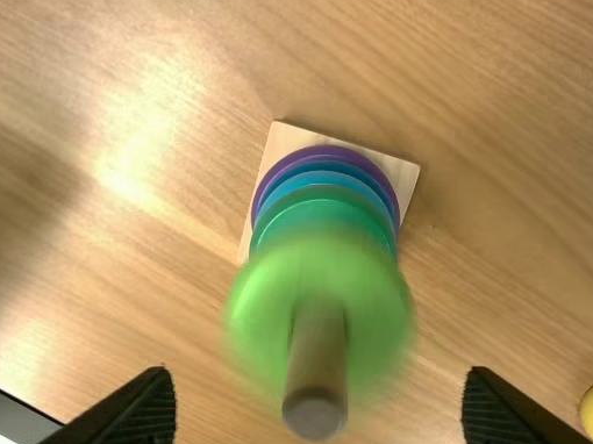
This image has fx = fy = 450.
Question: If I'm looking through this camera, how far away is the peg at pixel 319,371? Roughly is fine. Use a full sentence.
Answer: The peg at pixel 319,371 appears at a camera distance of 4 in.

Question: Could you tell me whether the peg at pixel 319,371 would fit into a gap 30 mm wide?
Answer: yes

